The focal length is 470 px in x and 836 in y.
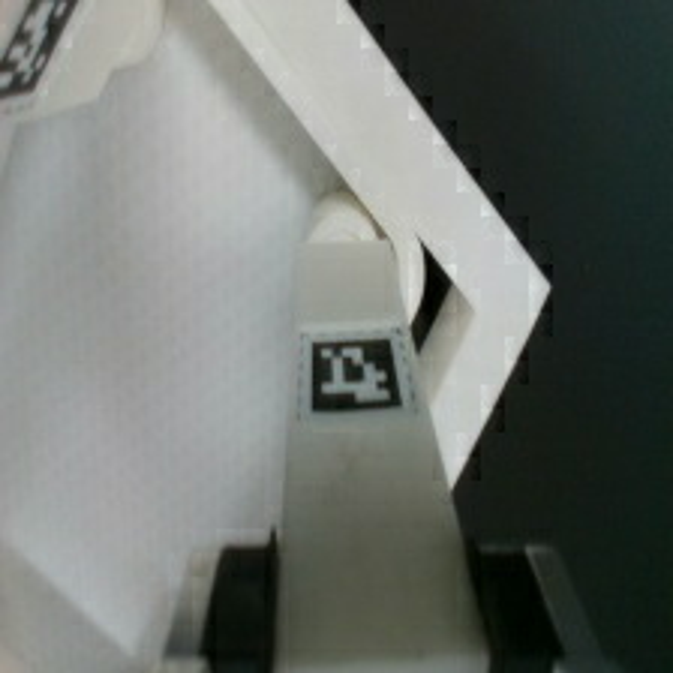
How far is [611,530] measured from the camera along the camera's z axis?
0.753 feet

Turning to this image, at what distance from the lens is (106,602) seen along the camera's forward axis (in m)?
0.228

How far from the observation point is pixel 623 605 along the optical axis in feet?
0.780

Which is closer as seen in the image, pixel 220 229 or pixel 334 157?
pixel 334 157

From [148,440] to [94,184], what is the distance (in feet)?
0.215

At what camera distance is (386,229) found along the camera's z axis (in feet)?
0.564

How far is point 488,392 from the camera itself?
7.28 inches

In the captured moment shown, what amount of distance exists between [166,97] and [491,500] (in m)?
0.174

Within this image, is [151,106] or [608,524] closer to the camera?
[151,106]

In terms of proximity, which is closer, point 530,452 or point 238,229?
point 238,229

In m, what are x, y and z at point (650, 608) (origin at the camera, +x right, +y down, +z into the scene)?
(0.155, 0.078, 0.239)

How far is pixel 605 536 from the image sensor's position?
0.754 feet

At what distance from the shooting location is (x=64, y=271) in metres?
0.200

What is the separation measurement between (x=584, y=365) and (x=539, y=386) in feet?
0.067

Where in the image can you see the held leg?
[362, 452]

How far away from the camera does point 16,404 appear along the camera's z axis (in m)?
0.210

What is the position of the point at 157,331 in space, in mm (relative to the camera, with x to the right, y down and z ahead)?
(-79, 0, 205)

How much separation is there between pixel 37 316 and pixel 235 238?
0.288ft
